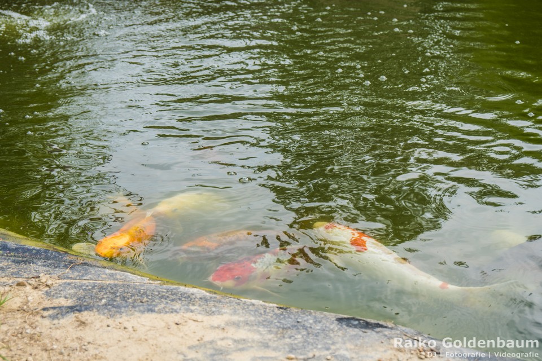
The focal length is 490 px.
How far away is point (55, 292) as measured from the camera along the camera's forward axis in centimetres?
357

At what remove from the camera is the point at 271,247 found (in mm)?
4746

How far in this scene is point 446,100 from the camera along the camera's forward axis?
301 inches

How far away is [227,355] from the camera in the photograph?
2992 millimetres

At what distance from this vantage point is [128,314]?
335 centimetres

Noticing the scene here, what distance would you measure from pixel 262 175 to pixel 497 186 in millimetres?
2701

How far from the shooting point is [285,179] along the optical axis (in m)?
5.86

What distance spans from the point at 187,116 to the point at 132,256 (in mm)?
3405

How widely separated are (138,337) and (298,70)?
671 cm

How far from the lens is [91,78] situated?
913 cm

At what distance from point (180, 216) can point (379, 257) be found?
2.19m

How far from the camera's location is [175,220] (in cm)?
529

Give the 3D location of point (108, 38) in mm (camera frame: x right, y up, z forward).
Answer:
(-3755, 3273, 11273)

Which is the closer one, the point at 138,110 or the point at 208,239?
the point at 208,239

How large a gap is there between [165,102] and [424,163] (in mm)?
4344

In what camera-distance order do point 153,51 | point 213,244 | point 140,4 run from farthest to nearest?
point 140,4
point 153,51
point 213,244

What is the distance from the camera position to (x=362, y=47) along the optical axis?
9.95m

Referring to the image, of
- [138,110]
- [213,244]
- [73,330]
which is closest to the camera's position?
[73,330]

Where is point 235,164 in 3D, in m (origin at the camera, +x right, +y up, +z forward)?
(-0.46, 0.21, 6.30)

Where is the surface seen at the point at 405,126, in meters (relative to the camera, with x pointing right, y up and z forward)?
(1.90, 0.77, 6.91)

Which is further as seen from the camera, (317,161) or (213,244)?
(317,161)

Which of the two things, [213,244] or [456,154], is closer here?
[213,244]

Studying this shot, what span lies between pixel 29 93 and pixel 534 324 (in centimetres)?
838
